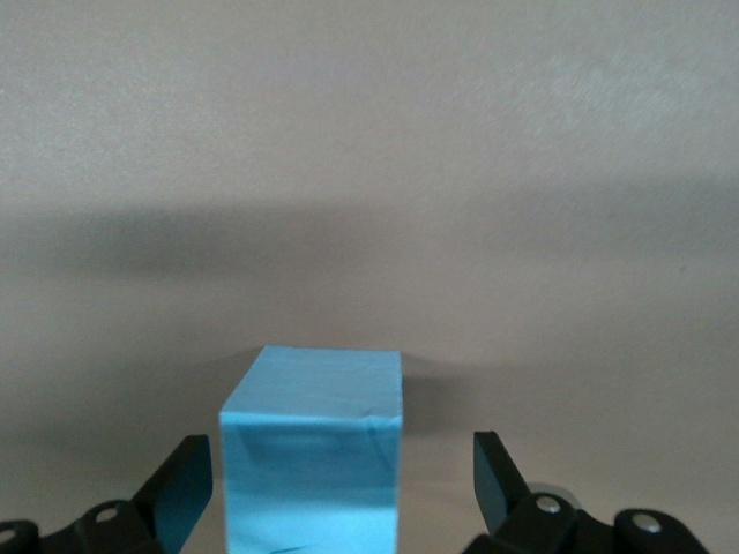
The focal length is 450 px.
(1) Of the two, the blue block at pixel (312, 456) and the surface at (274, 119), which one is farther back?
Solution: the surface at (274, 119)
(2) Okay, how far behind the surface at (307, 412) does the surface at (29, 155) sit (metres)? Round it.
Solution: 0.04 meters more distance.
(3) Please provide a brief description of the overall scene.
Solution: A light blue block stands on a plain greyish-beige surface, between two black gripper fingers that enter from the lower left and lower right. Soft shadows fall across the surface, and no other separate objects are visible.
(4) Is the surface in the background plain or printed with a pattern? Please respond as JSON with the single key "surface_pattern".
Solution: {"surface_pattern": "plain"}
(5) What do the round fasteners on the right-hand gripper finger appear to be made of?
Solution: They appear to be made of metal.
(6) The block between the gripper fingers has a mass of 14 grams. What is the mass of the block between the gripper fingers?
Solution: The block has a mass of 14 grams.
